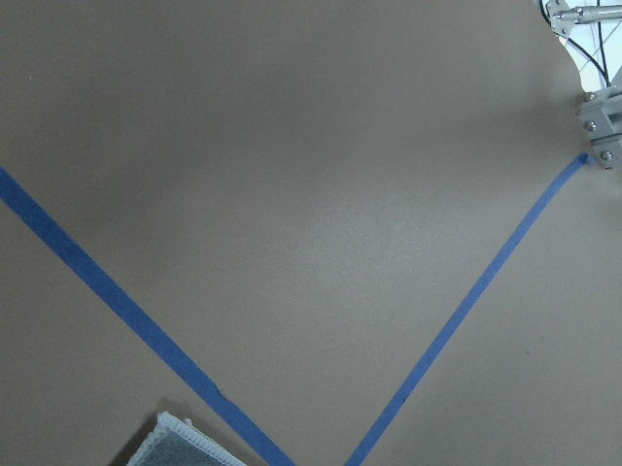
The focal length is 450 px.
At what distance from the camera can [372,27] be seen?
0.311 meters

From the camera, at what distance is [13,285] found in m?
0.210

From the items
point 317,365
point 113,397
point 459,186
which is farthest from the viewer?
point 459,186

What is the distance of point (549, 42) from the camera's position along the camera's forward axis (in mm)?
393

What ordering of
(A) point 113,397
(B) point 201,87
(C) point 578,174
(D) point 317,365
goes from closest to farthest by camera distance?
(A) point 113,397
(B) point 201,87
(D) point 317,365
(C) point 578,174

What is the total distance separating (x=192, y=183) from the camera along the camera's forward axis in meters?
0.250

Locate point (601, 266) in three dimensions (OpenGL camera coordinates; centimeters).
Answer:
(26.2, -2.9, -40.7)

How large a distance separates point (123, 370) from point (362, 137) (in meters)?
0.200

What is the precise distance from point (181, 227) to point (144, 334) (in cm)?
5.9

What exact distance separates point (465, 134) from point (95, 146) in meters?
0.255

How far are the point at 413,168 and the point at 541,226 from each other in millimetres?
138

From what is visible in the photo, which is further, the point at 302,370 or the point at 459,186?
the point at 459,186

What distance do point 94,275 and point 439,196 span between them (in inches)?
9.11

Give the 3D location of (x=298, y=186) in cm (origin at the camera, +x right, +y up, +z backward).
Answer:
(-0.7, 3.0, -27.9)

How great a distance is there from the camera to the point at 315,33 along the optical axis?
29.0 cm

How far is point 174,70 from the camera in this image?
0.249 m

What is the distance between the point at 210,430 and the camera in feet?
0.810

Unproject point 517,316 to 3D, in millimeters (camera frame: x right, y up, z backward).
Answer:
(163, -65, -356)

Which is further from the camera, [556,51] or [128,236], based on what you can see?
[556,51]

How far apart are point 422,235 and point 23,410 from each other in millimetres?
253

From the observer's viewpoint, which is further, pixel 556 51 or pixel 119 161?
pixel 556 51

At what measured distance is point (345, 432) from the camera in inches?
11.15

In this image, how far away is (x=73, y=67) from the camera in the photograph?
0.227m
